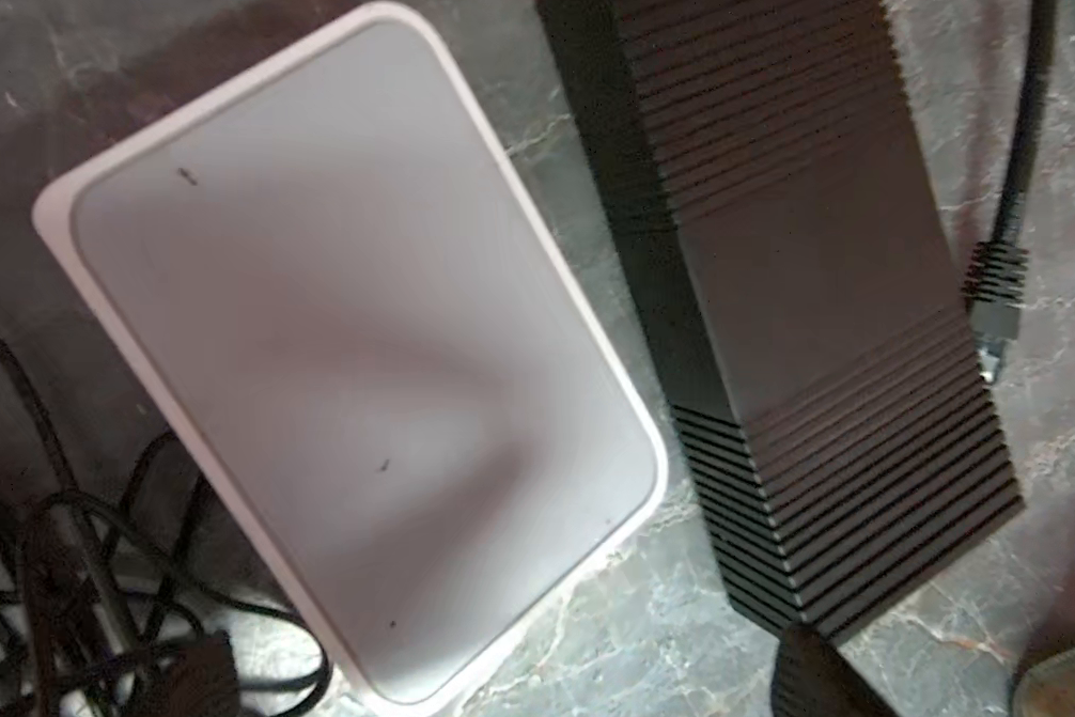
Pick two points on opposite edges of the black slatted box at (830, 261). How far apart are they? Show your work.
True size ~ 6.9 cm
Opposite edges: (643, 320), (941, 227)
Size in pixels = sqrt((941 - 643)**2 + (320 - 227)**2) = 312 px
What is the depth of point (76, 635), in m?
0.126
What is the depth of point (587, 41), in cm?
14.5
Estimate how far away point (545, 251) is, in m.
0.135
